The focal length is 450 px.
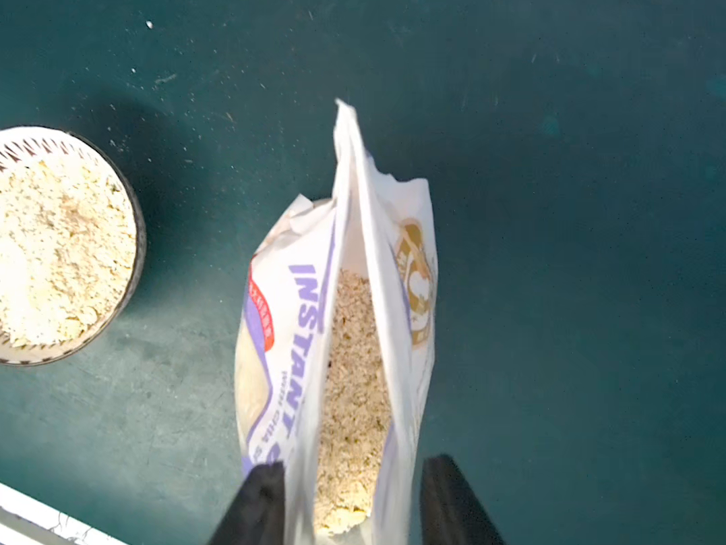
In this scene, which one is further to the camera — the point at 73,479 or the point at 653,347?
the point at 653,347

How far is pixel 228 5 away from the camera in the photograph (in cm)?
28.3

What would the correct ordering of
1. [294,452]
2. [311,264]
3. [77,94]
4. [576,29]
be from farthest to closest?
1. [576,29]
2. [77,94]
3. [311,264]
4. [294,452]

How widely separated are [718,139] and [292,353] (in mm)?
341

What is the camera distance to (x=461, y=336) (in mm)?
300

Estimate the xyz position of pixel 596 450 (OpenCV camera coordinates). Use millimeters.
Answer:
(148, 105, 308)

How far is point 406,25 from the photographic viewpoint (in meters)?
0.293

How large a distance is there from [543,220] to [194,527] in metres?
0.287

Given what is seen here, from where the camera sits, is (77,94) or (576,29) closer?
(77,94)

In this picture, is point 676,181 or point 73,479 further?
point 676,181

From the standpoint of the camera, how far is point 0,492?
0.276 meters

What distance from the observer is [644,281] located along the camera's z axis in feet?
1.016

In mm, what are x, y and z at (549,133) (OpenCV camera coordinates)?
(122, -87, 303)

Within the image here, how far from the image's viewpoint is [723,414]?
315 mm

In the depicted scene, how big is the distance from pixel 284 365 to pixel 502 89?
257 mm

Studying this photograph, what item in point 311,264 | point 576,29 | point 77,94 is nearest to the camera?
point 311,264

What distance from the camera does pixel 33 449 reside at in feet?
0.911

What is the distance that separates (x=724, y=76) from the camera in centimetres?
31.3

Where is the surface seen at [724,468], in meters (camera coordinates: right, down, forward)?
(0.232, 0.116, 0.316)

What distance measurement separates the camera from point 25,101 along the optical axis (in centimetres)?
27.3

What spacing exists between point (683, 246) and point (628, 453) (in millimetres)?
131

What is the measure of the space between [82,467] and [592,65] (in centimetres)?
40.8

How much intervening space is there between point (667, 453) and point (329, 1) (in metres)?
0.352
